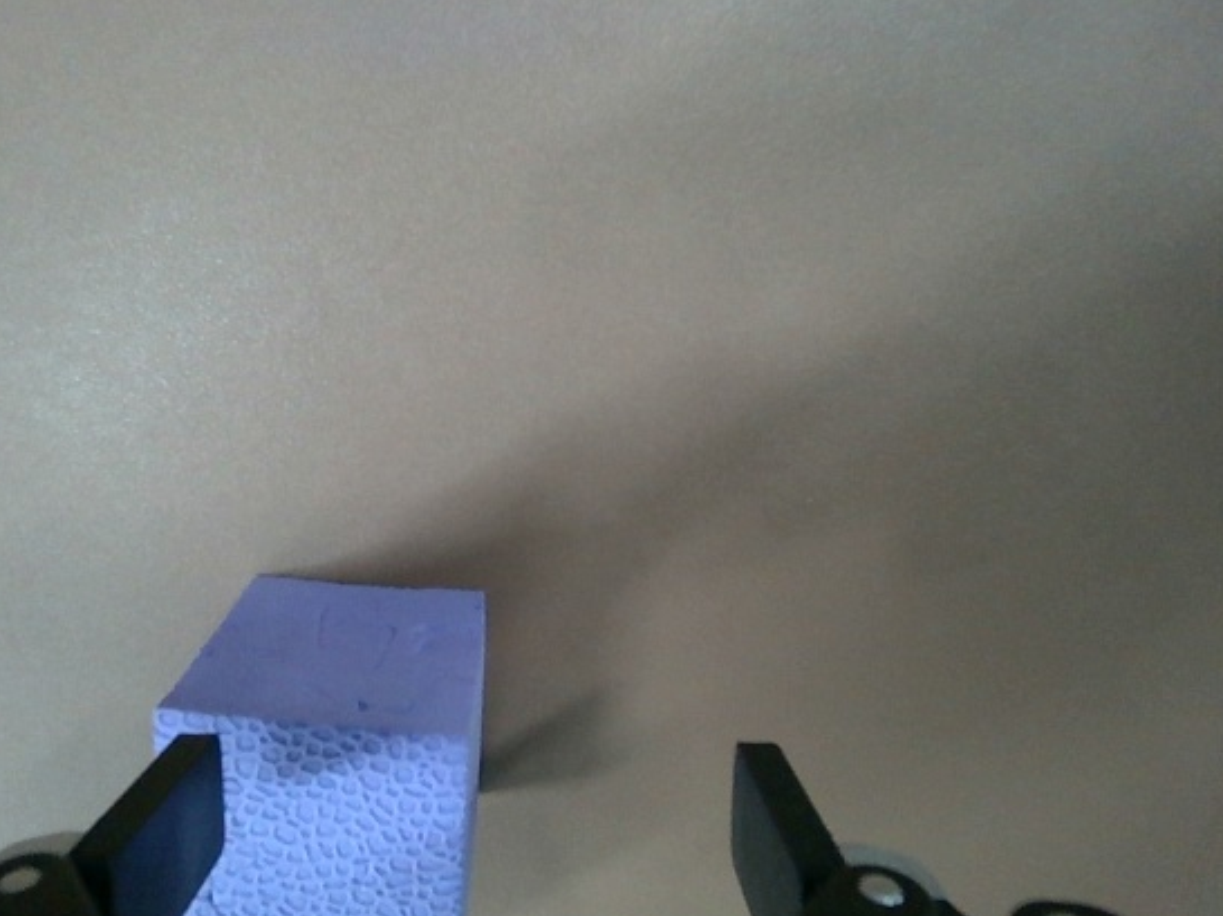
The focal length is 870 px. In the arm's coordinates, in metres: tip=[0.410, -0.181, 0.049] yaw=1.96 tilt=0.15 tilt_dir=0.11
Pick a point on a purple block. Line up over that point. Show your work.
Purple block: at (330, 773)
Where the gripper would land: (479, 785)
Gap right in the picture ≈ -0.027 m
Gap up in the picture ≈ 0.005 m
Picture right, in the arm's axes = (cos(yaw), sin(yaw)) = (cos(1.96), sin(1.96)) = (-0.379, 0.925)
Picture up, in the arm's axes = (-sin(yaw), cos(yaw)) = (-0.925, -0.379)
Move = gap right × picture right + gap up × picture up = -0.027 × (-0.379, 0.925) + 0.005 × (-0.925, -0.379) = (0.006, -0.027) m
New position = tip + move = (0.410, -0.181) + (0.006, -0.027) = (0.416, -0.208) m
Distance to move = √(0.006² + (-0.027)²) = 0.028 m
Lined up before the move (within 0.02 m)? 0.028 ≥ 0.02, so no
